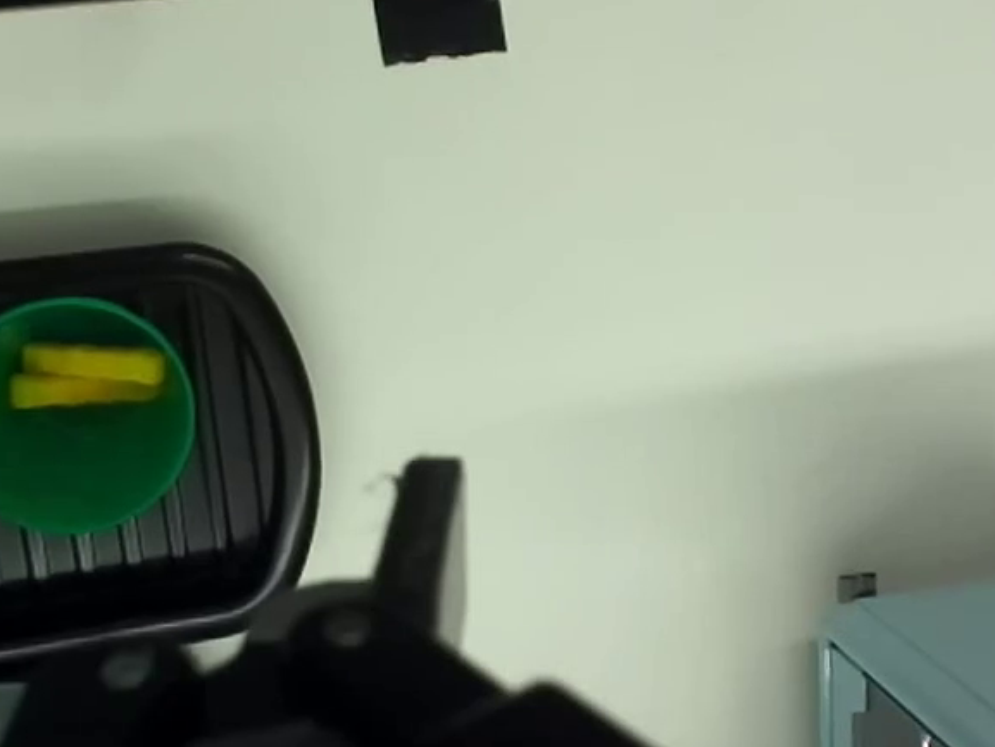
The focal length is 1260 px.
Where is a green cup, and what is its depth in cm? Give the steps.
Pixel: (62, 468)
Endpoints: (66, 299), (66, 532)
Size in the image = 532 - 299 = 233 px
Real size ≈ 8.4 cm
Depth = focal length · real size / size in the image = 1260 · 8.4 / 233 = 45.4 cm
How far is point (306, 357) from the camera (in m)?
0.504
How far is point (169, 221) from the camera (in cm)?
48.4
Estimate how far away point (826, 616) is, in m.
0.545
